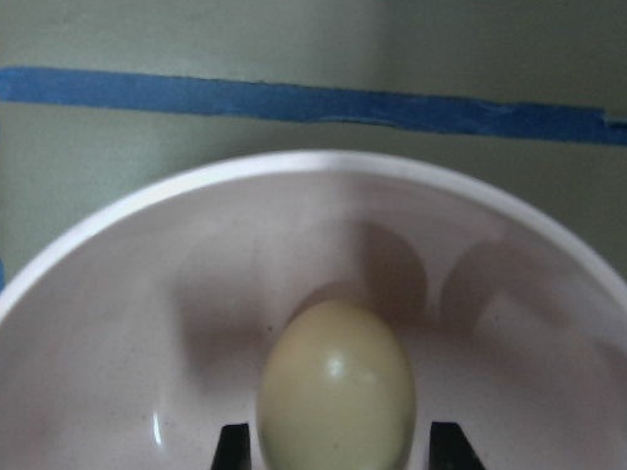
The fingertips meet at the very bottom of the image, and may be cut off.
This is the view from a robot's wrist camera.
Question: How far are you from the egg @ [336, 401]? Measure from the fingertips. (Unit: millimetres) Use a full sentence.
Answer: The egg @ [336, 401] is located 28 millimetres from the end effector's fingertips.

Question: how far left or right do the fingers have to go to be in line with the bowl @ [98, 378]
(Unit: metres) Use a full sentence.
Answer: Compared with the fingertips, the bowl @ [98, 378] sits off to the side by 0.064 metres to the left.

